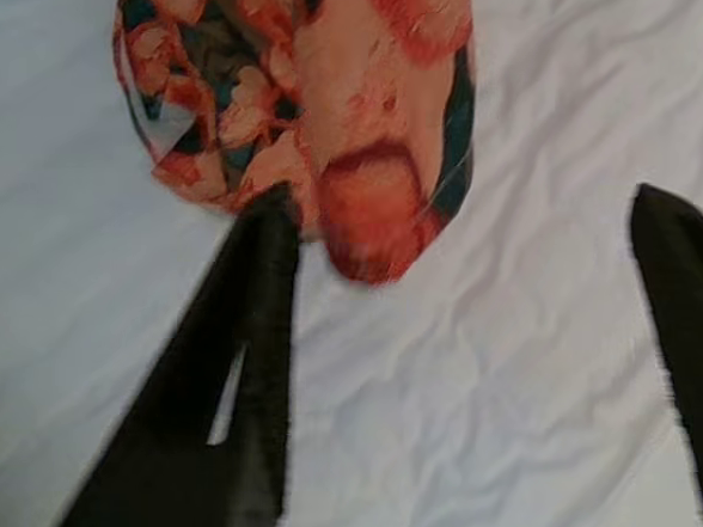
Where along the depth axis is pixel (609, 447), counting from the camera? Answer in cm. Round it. 63cm.
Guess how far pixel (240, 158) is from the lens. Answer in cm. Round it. It's 62cm away.
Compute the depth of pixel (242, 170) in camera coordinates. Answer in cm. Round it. Pixel (242, 170) sits about 63cm away.
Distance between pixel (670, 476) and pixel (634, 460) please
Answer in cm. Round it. 3cm or so.
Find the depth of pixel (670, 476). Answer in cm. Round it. It's about 62cm away.
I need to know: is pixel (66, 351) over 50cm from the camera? yes
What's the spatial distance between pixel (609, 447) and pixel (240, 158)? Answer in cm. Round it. Roughly 38cm.
